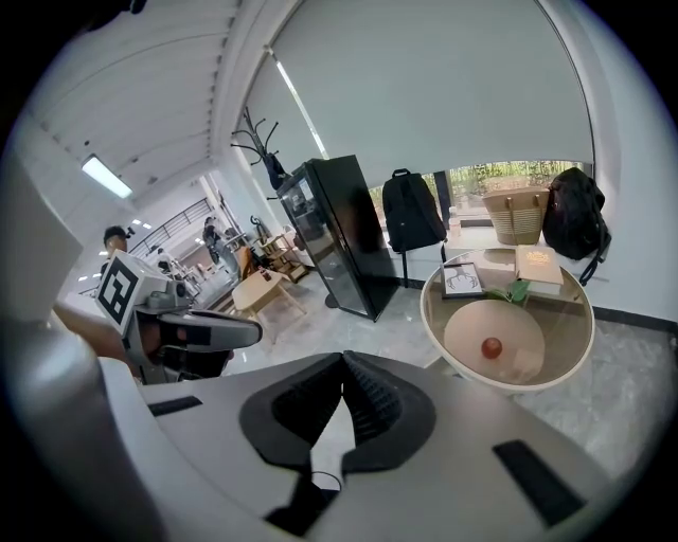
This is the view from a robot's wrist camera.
The point at (x=295, y=218) is at a depth of 1.03 m.
Comparing how far the point at (x=222, y=164) and the point at (x=251, y=299) are from the camera, the farther is the point at (x=222, y=164).
The image puts the point at (x=259, y=173) at a depth of 2.19 m.
Relative to the camera, the point at (x=252, y=277) sits at a depth of 1.91 m.
In this image, the depth of the point at (x=230, y=248) is roughly 3.45 m.
The distance from the camera to the point at (x=287, y=158) is 1.58 m.
Between the point at (x=295, y=218) and the point at (x=230, y=248), the distance is 3.44 m.
As the crow flies, the point at (x=251, y=299) to the point at (x=287, y=158) is 1.60 m.
